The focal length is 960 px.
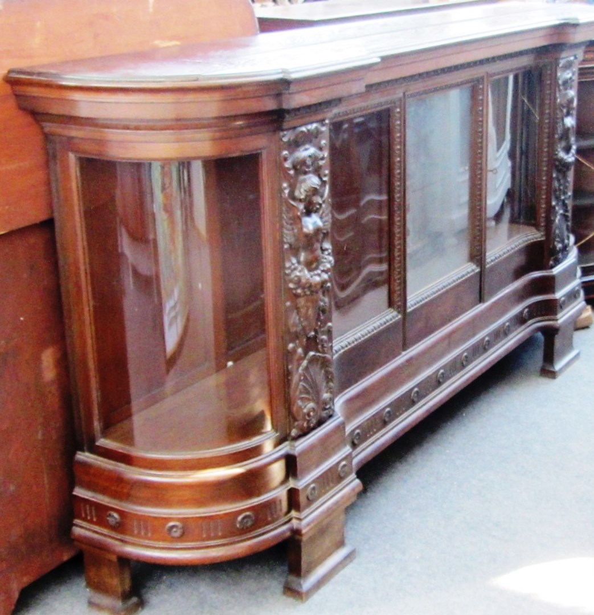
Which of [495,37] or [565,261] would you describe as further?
[565,261]

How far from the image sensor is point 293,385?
5.97 ft

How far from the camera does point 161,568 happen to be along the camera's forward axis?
2.05 metres

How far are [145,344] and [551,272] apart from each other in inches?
59.8

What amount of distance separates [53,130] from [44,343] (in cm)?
40

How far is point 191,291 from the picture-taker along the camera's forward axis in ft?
5.78

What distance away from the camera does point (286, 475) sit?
1837mm

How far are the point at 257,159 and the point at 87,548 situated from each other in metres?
0.81

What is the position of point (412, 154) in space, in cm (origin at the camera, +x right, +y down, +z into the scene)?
(27, -36, 224)

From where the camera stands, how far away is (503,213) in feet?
8.98

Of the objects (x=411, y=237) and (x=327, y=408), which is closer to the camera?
(x=327, y=408)

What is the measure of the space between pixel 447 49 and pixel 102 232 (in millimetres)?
940

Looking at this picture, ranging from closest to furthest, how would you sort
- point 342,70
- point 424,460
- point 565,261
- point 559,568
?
1. point 342,70
2. point 559,568
3. point 424,460
4. point 565,261

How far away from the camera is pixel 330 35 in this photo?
7.18 feet

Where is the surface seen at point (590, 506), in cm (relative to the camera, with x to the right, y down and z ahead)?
(69, 47, 225)

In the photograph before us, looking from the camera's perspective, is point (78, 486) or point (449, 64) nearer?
point (78, 486)

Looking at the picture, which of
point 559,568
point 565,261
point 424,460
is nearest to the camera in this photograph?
point 559,568

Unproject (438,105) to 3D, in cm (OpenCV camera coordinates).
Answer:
(34, -49, 231)

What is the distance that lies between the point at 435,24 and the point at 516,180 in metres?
0.56

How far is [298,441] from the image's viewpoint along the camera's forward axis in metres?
1.84

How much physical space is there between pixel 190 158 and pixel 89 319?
38 centimetres

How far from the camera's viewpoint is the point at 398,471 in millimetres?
2420

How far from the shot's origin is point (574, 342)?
3.24 meters
